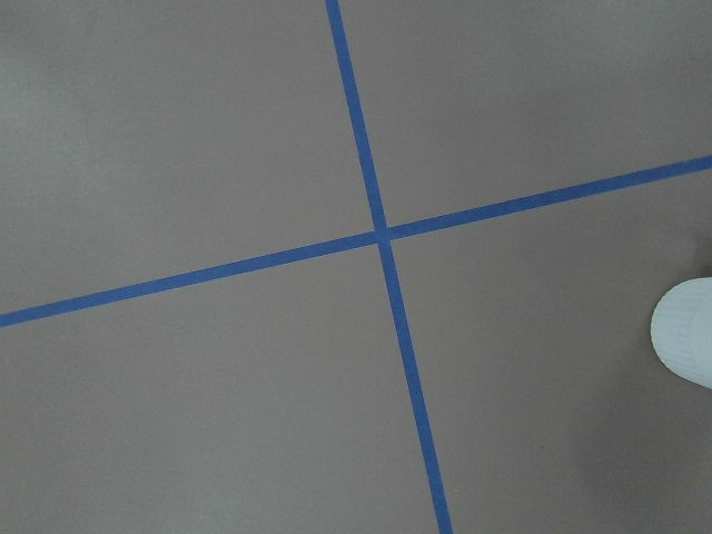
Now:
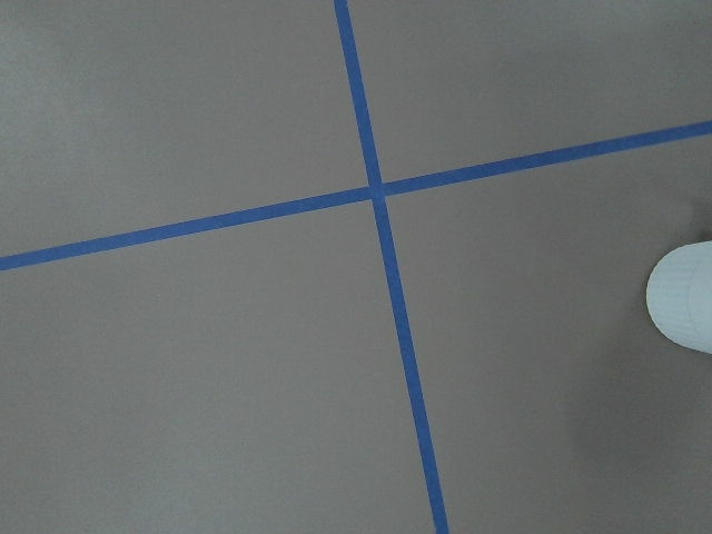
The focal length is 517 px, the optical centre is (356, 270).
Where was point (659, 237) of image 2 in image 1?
[662, 273]
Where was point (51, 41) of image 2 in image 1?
[69, 101]
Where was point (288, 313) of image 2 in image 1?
[300, 355]
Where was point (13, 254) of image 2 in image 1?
[39, 304]
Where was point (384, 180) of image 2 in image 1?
[389, 225]
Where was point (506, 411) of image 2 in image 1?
[515, 447]
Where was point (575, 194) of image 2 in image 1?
[577, 232]
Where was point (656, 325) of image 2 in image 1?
[662, 361]
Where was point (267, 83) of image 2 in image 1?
[274, 134]
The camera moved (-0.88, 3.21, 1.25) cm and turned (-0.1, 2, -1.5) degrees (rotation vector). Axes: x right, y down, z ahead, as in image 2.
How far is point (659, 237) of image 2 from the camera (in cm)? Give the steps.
Same point in image 1: (662, 273)
Lens distortion: small
With the camera's turn undone = (662, 273) rotated by (0.1, -2, 1.5) degrees = (638, 280)
Parallax in y = 280 − 237 = 43 px
Pixels from centre = 280 − 270 = 10 px
Depth = (focal length × move down − pixels from centre × move ahead) ÷ parallax = (517 × 3.21 − 10 × 1.25) ÷ 43 = (1659.57 − 12.5) ÷ 43 = 1647.07 ÷ 43 = 38.3 cm
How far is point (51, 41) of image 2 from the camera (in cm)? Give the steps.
Same point in image 1: (69, 101)
Lens distortion: small
With the camera's turn undone = (69, 101) rotated by (0.1, -2, 1.5) degrees = (49, 89)
Parallax in y = 89 − 41 = 48 px
Pixels from centre = 89 − 270 = -181 px
Depth = (focal length × move down − pixels from centre × move ahead) ÷ parallax = (517 × 3.21 − (-181) × 1.25) ÷ 48 = (1659.57 − (-226.25)) ÷ 48 = 1885.82 ÷ 48 = 39.3 cm
